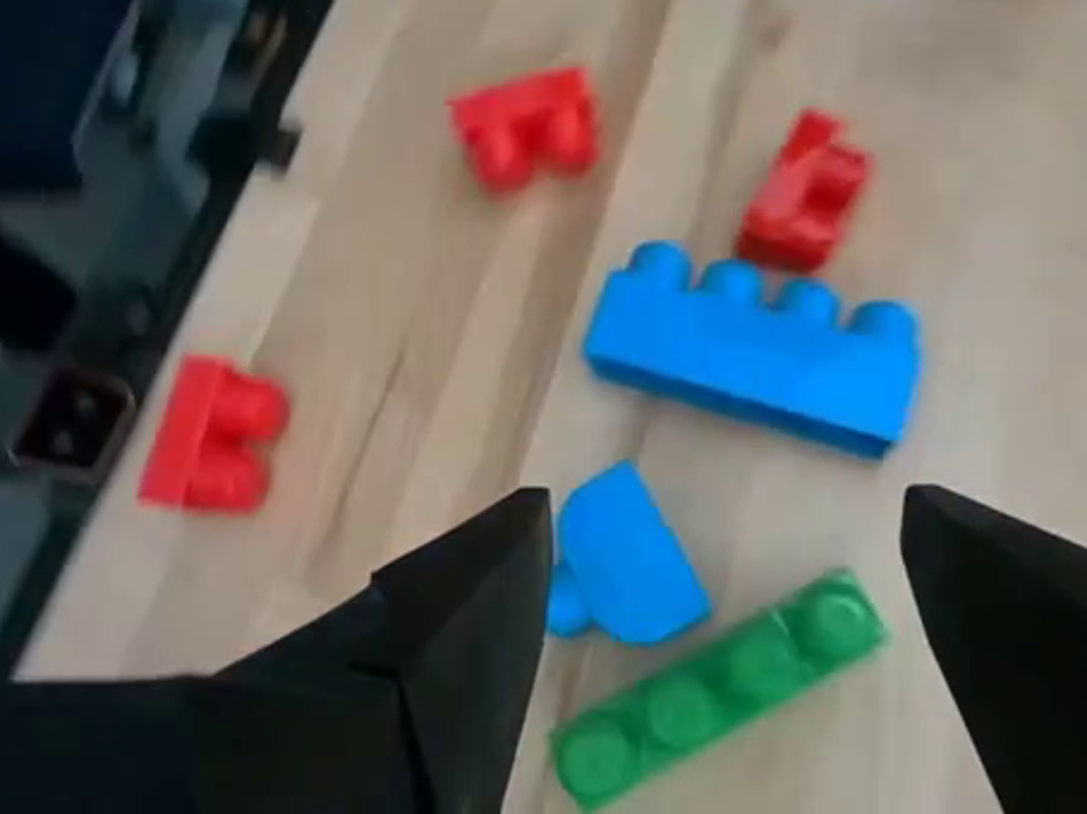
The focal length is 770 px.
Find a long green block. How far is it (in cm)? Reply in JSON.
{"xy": [712, 688], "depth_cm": 26.2}
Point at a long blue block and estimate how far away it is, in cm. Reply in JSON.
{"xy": [755, 350], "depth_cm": 30.2}
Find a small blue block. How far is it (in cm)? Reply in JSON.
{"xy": [623, 561], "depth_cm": 28.2}
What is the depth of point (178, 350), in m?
0.36
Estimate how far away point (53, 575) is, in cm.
33.5
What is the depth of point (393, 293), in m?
0.36
